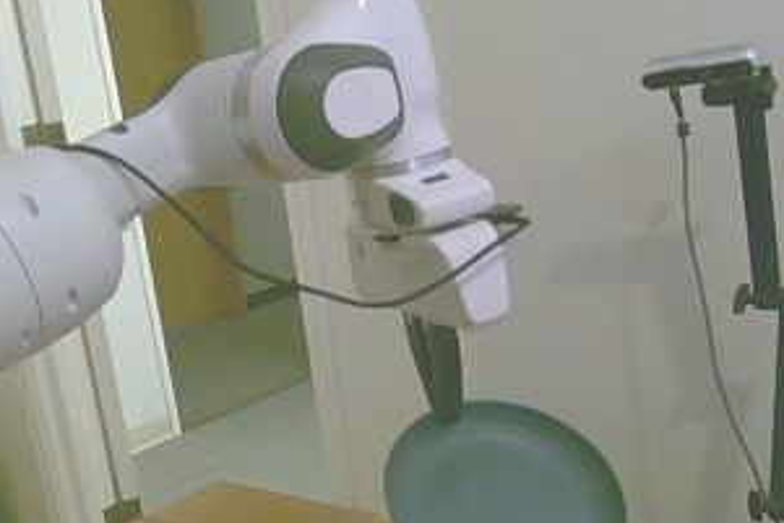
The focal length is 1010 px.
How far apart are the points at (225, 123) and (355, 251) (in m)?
0.205
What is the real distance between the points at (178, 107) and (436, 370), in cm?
28.4
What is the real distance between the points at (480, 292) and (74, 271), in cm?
29.9
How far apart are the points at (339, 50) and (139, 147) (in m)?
0.154
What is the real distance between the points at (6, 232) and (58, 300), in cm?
4.4
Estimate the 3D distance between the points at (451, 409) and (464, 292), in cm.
15.0
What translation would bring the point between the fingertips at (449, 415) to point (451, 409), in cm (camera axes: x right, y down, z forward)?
0.1, -0.5, -1.1
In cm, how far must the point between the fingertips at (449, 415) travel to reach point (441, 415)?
1.3
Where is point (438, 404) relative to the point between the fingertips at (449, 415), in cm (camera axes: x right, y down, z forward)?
-1.0, -0.9, -1.2
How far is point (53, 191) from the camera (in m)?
0.530
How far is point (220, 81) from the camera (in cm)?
70.0
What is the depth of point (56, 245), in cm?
52.5
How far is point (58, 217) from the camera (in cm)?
52.8
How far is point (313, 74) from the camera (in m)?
0.654
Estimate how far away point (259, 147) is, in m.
0.683
